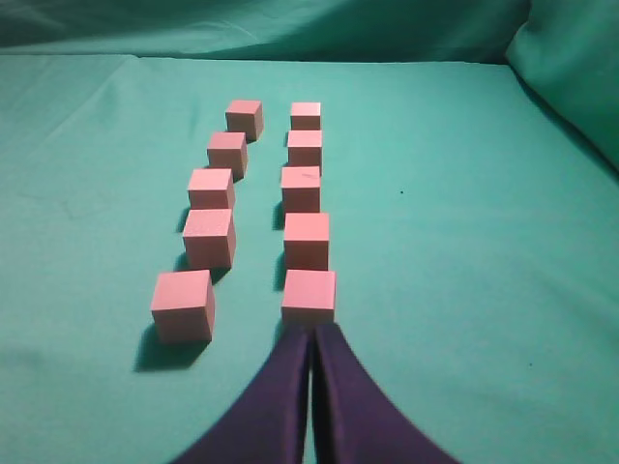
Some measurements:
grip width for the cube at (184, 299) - 3.7 cm
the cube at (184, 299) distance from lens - 26.2 cm
